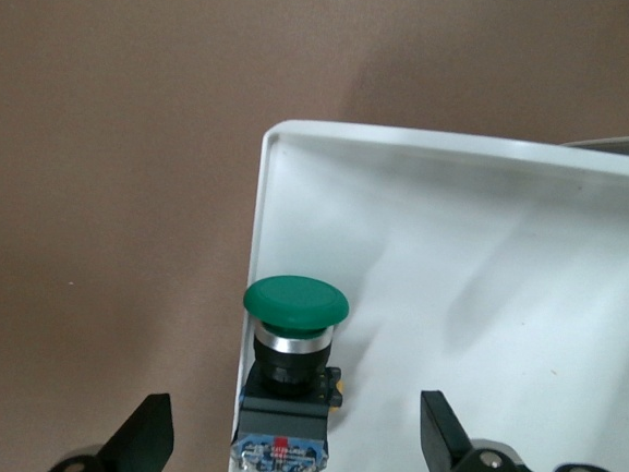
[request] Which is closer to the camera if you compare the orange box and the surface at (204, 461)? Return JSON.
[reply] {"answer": null}
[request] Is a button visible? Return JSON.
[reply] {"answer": true}
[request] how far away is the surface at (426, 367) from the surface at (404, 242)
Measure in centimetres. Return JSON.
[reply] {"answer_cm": 6}
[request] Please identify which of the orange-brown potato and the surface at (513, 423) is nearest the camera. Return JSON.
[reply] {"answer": null}
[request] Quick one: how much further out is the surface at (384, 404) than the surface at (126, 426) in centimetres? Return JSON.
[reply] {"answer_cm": 6}
